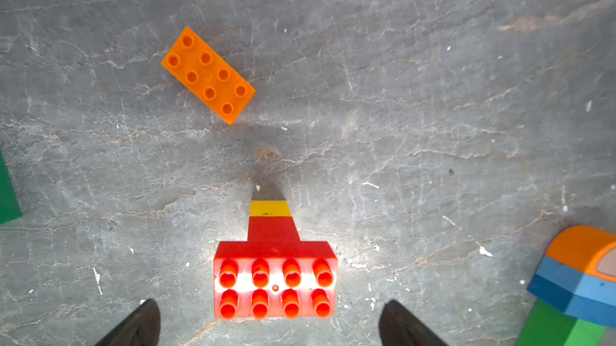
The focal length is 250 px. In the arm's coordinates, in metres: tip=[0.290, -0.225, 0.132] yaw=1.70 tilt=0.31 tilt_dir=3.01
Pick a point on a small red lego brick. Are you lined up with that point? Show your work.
Small red lego brick: at (275, 273)
Where the gripper would land: (266, 264)
Offset right in the image: about 0.004 m
Offset up in the image: about -0.005 m
Image right, in the arm's axes = (cos(yaw), sin(yaw)) = (cos(1.70), sin(1.70)) = (-0.129, 0.992)
Image up, in the arm's axes = (-sin(yaw), cos(yaw)) = (-0.992, -0.129)
Move = offset right * image right + offset up * image up = 0.004 * (-0.129, 0.992) + (-0.005) * (-0.992, -0.129) = (0.004, 0.005) m
New position = tip + move = (0.290, -0.225) + (0.004, 0.005) = (0.294, -0.220) m
Distance to move = sqrt(0.004^2 + 0.005^2) = 0.006 m
Lined up (within 0.02 m)? 0.006 < 0.02, so yes
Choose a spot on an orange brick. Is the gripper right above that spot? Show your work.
Orange brick: at (192, 61)
Where the gripper would land: (266, 264)
Offset right in the image: about -0.048 m
Offset up in the image: about 0.108 m
Image right, in the arm's axes = (cos(yaw), sin(yaw)) = (cos(1.70), sin(1.70)) = (-0.129, 0.992)
Image up, in the arm's axes = (-sin(yaw), cos(yaw)) = (-0.992, -0.129)
Move = offset right * image right + offset up * image up = -0.048 * (-0.129, 0.992) + 0.108 * (-0.992, -0.129) = (-0.101, -0.062) m
New position = tip + move = (0.290, -0.225) + (-0.101, -0.062) = (0.189, -0.287) m
Distance to move = sqrt((-0.101)^2 + (-0.062)^2) = 0.119 m
Lined up (within 0.02 m)? 0.119 >= 0.02, so no
